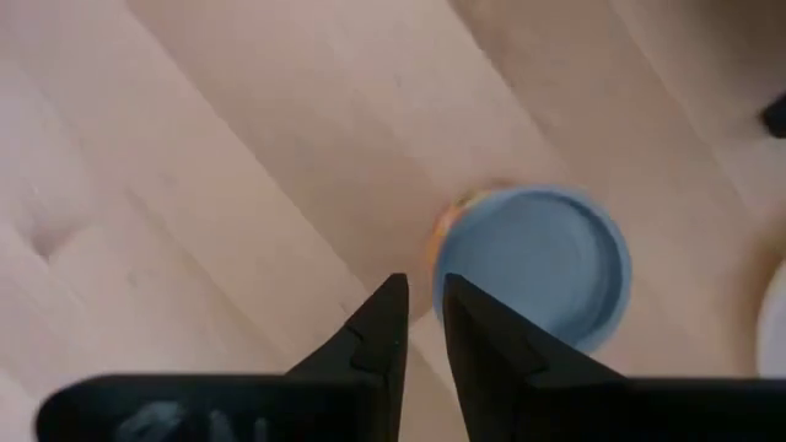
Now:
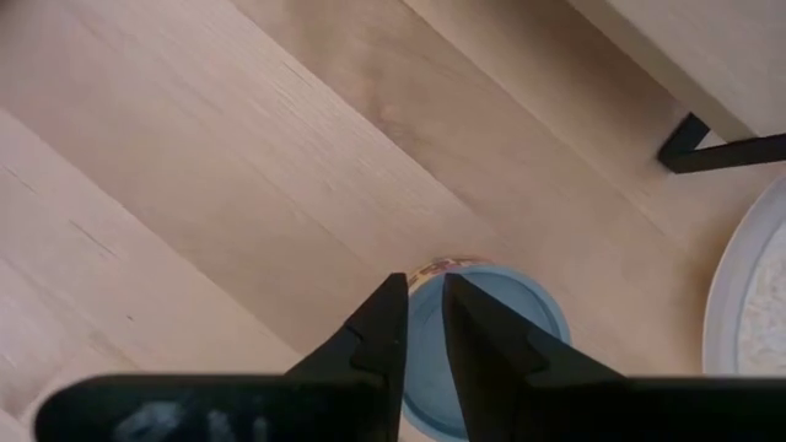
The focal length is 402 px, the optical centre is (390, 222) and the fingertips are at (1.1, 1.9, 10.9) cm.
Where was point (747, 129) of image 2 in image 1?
out of view
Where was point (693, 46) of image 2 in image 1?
out of view
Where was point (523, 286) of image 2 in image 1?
[582, 209]
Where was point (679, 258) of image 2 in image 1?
[751, 233]
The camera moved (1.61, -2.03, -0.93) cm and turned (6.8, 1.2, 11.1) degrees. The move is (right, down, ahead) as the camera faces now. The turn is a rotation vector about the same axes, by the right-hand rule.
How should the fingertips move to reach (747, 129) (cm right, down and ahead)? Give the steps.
Same point in image 1: out of view, so can't triangulate
Estimated depth ≈ 13.2 cm
Right of the camera ≈ 11.9 cm
Down from the camera ≈ -3.1 cm
Offset = (right, down, depth) − fingertips = (11.9, -3.1, 13.2) − (1.1, 1.9, 10.9) = (10.8, -5.0, 2.3) cm
Is that point where the fingertips would close? no
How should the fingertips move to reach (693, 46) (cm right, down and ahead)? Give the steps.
Same point in image 1: out of view, so can't triangulate
Estimated depth ≈ 12.3 cm
Right of the camera ≈ 9.4 cm
Down from the camera ≈ -5.5 cm
Offset = (right, down, depth) − fingertips = (9.4, -5.5, 12.3) − (1.1, 1.9, 10.9) = (8.3, -7.4, 1.4) cm
Is that point where the fingertips would close? no
